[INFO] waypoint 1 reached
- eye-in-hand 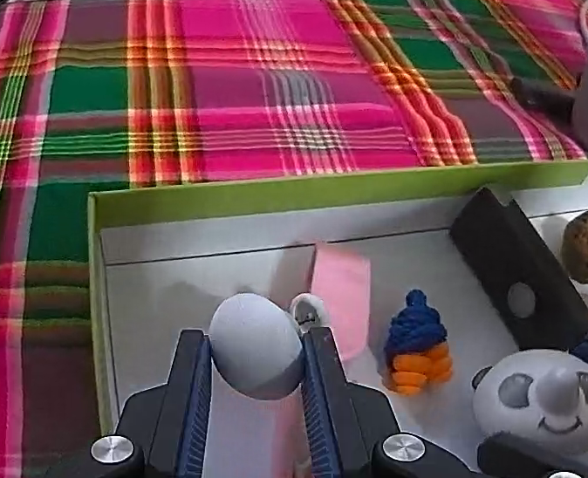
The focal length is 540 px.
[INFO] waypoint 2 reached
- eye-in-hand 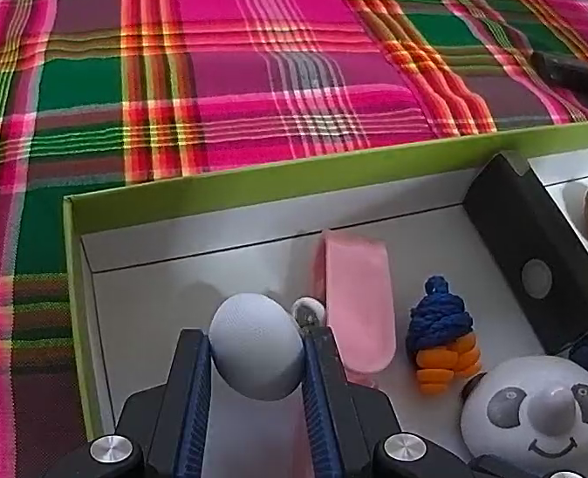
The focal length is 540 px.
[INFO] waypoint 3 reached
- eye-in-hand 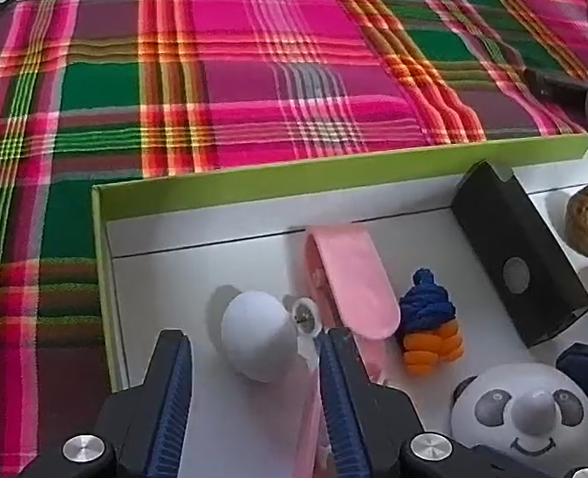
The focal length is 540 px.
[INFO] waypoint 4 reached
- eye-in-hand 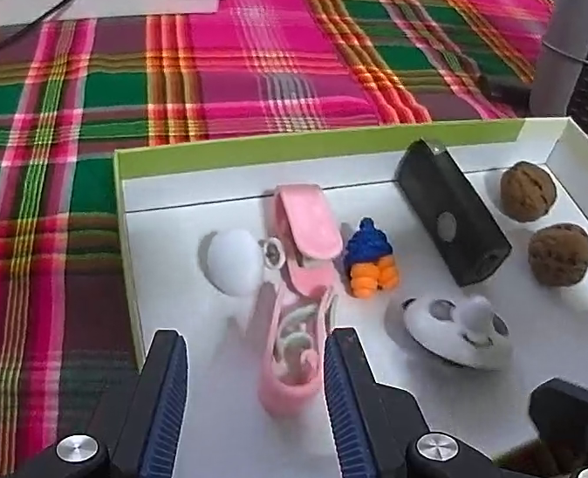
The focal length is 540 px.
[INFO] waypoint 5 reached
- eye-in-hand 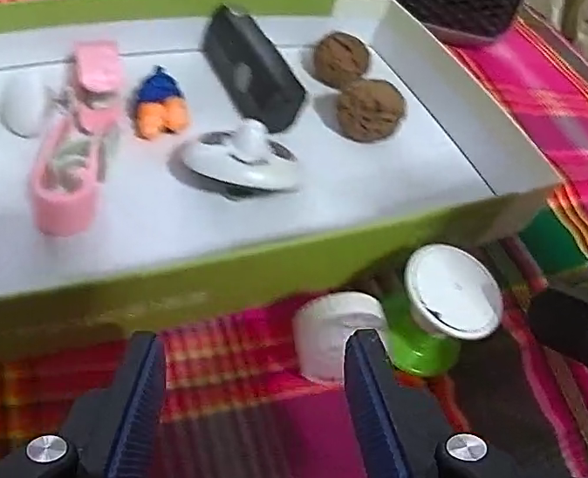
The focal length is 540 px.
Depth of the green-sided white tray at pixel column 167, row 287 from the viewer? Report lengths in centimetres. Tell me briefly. Close to 13.9 cm.
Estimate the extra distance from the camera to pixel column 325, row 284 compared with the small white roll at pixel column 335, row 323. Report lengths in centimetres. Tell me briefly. by 3.0 cm
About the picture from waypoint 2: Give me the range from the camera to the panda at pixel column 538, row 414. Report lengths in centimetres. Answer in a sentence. The camera is 12.5 cm from the panda at pixel column 538, row 414.
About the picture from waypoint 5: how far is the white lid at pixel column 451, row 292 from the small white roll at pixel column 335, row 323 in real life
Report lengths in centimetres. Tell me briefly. Close to 3.8 cm.
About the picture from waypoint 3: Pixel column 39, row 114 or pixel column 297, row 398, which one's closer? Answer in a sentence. Pixel column 297, row 398 is nearer.
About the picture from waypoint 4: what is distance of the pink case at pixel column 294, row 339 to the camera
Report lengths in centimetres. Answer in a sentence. The depth is 17.7 cm.
